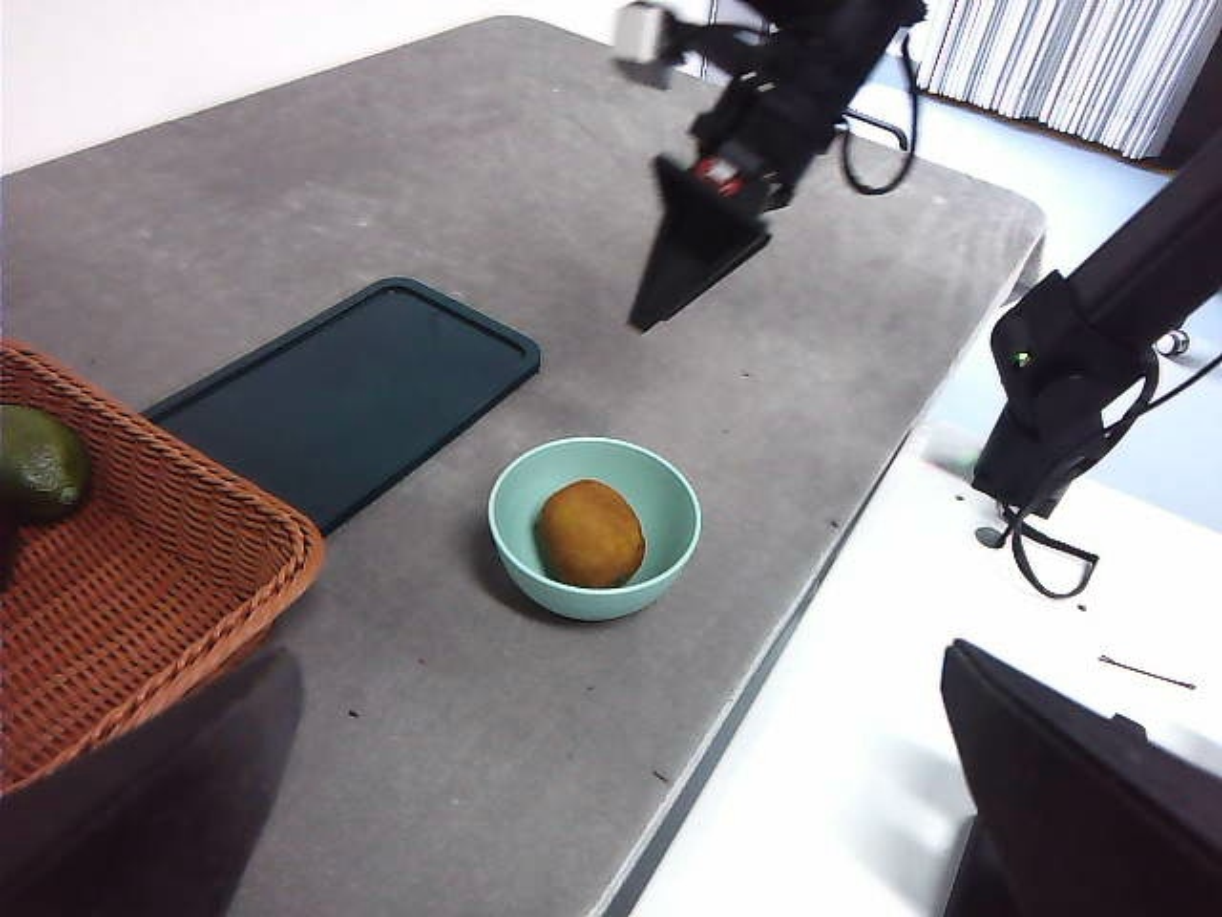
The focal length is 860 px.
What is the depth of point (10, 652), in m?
0.433
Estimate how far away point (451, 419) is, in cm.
60.4
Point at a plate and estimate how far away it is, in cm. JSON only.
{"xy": [346, 392], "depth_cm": 61.2}
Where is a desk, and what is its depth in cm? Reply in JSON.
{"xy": [575, 172], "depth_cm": 89.9}
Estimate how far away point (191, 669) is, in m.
0.381
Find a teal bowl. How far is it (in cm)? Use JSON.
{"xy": [520, 541], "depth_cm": 51.2}
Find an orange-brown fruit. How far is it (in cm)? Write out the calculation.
Pixel: (589, 533)
Opposite edges: (535, 533), (642, 533)
Apparent size = 642 − 535 = 107 px
Physical size ≈ 6.2 cm
Distance = focal length × physical size / apparent size = 860 × 6.2 / 107 = 49.8 cm
